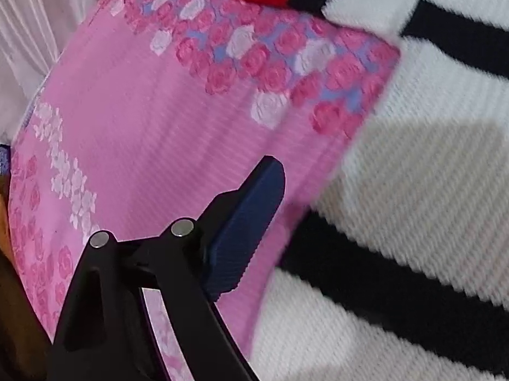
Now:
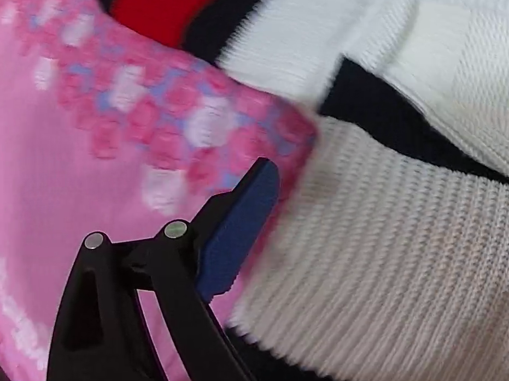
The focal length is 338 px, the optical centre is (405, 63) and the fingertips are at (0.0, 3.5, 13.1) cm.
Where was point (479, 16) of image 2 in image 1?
out of view
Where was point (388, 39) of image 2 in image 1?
out of view
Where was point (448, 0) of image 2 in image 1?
out of view
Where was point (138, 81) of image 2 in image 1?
[249, 35]
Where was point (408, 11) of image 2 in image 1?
out of view
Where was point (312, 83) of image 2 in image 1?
[397, 19]
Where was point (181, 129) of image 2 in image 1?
[288, 63]
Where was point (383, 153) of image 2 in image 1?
[454, 67]
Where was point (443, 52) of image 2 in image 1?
out of view
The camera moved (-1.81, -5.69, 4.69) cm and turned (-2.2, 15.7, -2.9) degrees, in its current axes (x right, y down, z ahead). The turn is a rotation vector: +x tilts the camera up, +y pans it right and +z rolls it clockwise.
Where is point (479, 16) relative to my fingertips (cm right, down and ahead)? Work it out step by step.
In image 1: out of view, so can't triangulate
Depth by eye ≈ 23.1 cm
Right of the camera ≈ 5.2 cm
Down from the camera ≈ -3.3 cm
From the fingertips = (right, down, depth) − fingertips = (5.2, -3.3, 23.1) − (0.0, 3.5, 13.1) = (5.2, -6.8, 10.0) cm
Between the fingers? no
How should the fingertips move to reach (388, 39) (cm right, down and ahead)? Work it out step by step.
In image 1: out of view, so can't triangulate
Depth by eye ≈ 21.3 cm
Right of the camera = (x − centre x) × depth ÷ focal length = (388 − 405) × 21.3 ÷ 338 = -1.1 cm
Down from the camera = (y − centre y) × depth ÷ focal length = (39 − 63) × 21.3 ÷ 338 = -1.5 cm
From the fingertips = (right, down, depth) − fingertips = (-1.1, -1.5, 21.3) − (0.0, 3.5, 13.1) = (-1.1, -5.0, 8.2) cm
Between the fingers? no
